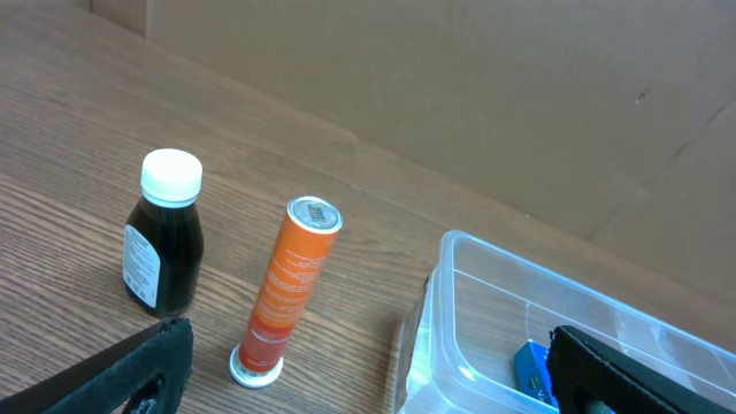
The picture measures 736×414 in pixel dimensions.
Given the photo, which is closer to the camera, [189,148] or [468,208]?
[189,148]

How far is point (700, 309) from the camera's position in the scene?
1.966 ft

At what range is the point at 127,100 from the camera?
43.9 cm

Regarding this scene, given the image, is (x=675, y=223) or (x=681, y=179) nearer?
(x=681, y=179)

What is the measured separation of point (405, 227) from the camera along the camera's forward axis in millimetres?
456

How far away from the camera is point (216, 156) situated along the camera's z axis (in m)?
0.420

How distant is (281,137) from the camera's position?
51.4cm

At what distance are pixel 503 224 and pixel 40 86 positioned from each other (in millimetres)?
601

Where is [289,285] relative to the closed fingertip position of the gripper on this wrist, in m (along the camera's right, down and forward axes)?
(-0.039, 0.004, 0.089)

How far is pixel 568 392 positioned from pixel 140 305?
264 millimetres

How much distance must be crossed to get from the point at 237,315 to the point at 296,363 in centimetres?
5.7

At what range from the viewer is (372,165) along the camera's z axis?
553 mm

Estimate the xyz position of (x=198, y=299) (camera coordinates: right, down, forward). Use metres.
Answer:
(-0.127, 0.067, 0.274)

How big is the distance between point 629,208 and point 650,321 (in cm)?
37.7

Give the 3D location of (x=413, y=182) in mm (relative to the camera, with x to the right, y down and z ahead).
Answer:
(65, -39, 561)

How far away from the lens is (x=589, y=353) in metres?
0.078

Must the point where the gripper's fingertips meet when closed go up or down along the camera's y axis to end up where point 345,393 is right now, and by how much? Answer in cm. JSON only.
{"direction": "down", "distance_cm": 9.7}

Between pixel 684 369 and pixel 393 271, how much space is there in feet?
0.854

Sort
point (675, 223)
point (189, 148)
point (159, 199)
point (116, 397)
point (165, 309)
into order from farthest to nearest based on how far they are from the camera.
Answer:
point (675, 223) > point (189, 148) > point (165, 309) > point (159, 199) > point (116, 397)

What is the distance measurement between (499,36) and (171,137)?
43.6cm

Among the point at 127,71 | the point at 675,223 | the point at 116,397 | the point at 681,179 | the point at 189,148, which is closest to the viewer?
the point at 116,397

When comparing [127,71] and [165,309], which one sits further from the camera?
[127,71]

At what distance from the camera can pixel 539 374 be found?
0.964 ft

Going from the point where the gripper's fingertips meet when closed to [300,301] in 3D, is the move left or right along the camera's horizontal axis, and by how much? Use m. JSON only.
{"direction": "left", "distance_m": 0.035}

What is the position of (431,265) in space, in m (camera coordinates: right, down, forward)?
(0.069, 0.064, 0.419)

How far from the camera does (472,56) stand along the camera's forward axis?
52.3 centimetres

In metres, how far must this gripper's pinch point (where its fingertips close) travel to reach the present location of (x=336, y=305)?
0.232
